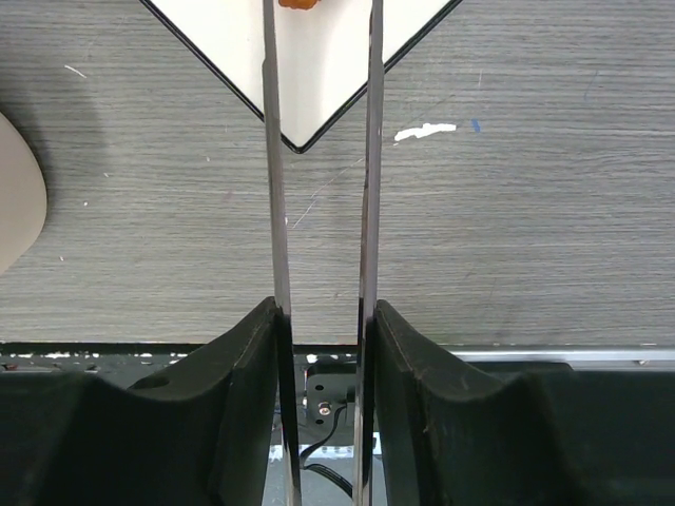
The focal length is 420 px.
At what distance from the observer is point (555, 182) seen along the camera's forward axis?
0.751 ft

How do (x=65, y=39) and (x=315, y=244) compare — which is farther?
(x=315, y=244)

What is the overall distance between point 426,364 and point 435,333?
21.1cm

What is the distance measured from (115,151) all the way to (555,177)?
23.6cm

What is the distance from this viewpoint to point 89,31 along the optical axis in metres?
0.18

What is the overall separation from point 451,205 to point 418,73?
0.07 metres

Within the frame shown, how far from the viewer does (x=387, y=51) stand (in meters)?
0.17

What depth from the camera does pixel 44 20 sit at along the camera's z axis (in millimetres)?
181

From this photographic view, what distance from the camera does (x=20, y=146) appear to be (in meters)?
0.20

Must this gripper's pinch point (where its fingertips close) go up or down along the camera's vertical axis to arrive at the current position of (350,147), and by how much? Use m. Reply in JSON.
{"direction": "up", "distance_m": 0.075}

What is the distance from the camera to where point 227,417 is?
3.00 inches

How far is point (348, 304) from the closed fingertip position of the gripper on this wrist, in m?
0.12

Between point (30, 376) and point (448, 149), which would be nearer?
point (30, 376)

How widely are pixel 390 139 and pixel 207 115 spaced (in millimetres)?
93

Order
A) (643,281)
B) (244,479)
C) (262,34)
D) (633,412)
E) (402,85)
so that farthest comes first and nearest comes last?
(643,281)
(402,85)
(262,34)
(244,479)
(633,412)

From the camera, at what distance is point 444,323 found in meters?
0.28

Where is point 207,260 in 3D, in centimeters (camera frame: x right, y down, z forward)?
(-7.6, 0.2, 25.1)

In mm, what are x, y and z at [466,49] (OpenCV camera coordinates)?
(63, -97, 191)

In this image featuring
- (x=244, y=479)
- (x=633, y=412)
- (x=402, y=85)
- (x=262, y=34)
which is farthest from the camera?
(x=402, y=85)

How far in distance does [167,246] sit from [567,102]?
23.0 cm

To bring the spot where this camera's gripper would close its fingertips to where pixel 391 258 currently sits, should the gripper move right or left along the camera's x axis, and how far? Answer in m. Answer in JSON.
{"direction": "right", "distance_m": 0.039}

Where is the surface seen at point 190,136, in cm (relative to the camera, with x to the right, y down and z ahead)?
(-7.2, -6.2, 21.0)

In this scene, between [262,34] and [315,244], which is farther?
[315,244]

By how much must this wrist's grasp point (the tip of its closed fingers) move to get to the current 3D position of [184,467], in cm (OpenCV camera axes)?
(-2.0, 1.3, -8.9)

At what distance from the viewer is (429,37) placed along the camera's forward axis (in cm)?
18.8

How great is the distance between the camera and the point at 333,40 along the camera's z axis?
0.563ft

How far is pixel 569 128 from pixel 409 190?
0.284 ft
